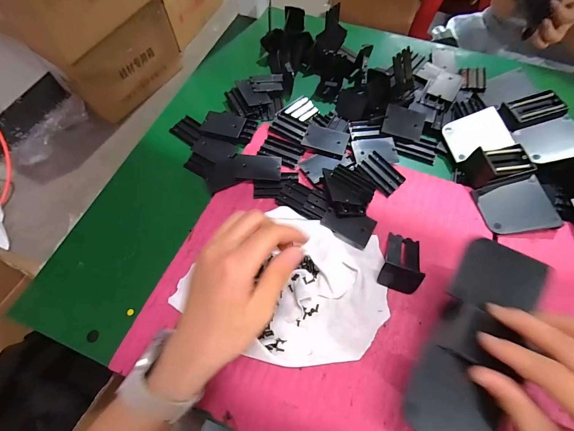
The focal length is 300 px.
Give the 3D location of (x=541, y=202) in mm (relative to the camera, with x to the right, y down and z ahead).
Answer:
(284, -15, 339)

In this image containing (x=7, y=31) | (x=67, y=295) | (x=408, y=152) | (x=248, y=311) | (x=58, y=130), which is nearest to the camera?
(x=248, y=311)

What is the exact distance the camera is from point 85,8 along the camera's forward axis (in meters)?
0.96

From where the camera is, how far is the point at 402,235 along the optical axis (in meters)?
0.34

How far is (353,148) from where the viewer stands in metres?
0.39

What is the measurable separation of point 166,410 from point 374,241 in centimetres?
24.6

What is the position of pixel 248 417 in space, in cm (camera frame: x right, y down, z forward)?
(-3.4, 17.9, 27.1)

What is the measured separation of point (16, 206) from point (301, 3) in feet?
6.03

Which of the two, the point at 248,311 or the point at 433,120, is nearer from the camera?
the point at 248,311

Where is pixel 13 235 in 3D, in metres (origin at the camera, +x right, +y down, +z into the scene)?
(-1.099, 0.080, 1.224)

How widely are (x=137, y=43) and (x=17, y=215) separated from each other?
86.1 cm

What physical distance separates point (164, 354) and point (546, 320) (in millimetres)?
277

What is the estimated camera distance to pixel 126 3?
42.23 inches

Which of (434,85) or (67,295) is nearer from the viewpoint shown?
(67,295)

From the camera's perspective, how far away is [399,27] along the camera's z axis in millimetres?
1264

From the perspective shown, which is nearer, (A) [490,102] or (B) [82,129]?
(A) [490,102]

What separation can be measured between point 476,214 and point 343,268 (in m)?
0.17

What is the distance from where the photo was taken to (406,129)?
15.71 inches

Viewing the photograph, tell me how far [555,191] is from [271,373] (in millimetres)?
384

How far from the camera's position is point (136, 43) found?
1.28 metres

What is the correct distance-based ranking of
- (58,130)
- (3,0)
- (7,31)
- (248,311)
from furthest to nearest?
(58,130)
(7,31)
(3,0)
(248,311)

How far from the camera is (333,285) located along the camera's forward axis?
0.31m

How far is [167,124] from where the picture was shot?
0.45m
